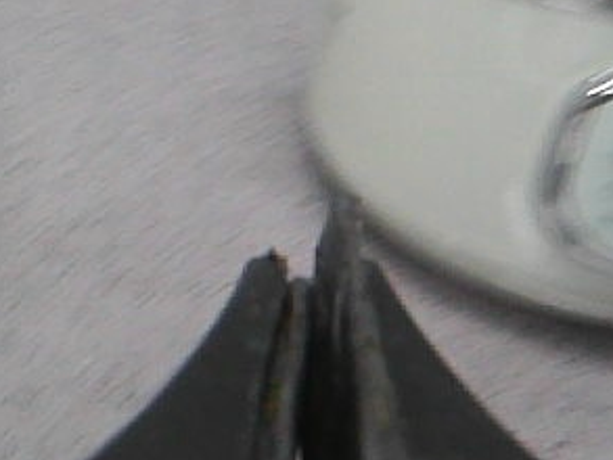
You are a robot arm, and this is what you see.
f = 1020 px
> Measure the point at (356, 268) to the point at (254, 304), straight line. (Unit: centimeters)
About 1.3 centimeters.
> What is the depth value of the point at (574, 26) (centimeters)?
About 29.5 centimeters.
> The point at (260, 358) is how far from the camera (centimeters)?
About 9.8 centimeters.
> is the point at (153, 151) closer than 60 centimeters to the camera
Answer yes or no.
Yes.
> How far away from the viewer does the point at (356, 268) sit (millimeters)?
About 117 millimeters.
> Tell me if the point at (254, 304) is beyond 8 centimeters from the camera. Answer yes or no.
Yes.
